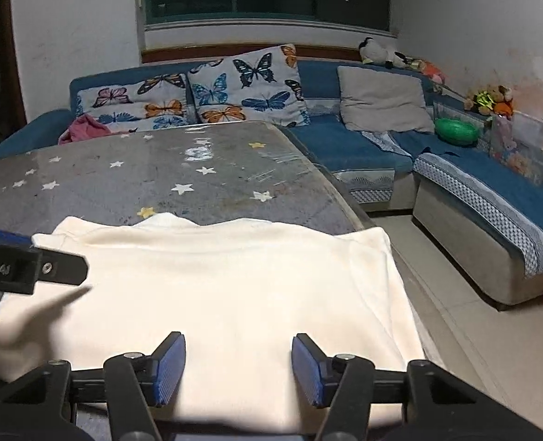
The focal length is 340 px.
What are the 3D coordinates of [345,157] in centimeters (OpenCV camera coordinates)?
(32.0, -27.4, 144.5)

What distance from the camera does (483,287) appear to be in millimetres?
1120

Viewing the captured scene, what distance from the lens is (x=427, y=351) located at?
0.579ft

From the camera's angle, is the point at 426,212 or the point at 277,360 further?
the point at 426,212

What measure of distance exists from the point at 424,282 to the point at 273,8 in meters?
2.257

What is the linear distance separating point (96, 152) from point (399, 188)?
1.360 metres

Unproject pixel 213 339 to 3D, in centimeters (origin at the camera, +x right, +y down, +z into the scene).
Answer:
(-2.8, 5.7, 15.7)

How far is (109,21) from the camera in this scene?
5.115 ft

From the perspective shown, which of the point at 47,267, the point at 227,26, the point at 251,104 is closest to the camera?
the point at 47,267

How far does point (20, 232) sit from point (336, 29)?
2.636 m

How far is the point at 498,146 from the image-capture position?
1.455 meters

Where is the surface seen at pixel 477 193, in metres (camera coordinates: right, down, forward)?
(0.792, -0.124, 1.152)

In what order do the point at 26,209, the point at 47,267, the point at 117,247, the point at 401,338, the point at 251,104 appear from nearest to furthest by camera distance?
the point at 47,267
the point at 401,338
the point at 117,247
the point at 26,209
the point at 251,104

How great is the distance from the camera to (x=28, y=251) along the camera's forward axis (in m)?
0.113

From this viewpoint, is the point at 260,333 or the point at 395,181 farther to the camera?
the point at 395,181

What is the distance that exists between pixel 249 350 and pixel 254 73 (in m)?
1.772

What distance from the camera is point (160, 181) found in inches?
14.78

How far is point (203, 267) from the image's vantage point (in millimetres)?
204

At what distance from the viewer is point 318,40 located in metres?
2.310

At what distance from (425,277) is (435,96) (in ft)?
4.464

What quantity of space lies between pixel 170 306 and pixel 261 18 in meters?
2.596

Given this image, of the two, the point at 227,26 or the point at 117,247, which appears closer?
the point at 117,247

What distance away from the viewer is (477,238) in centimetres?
113.4
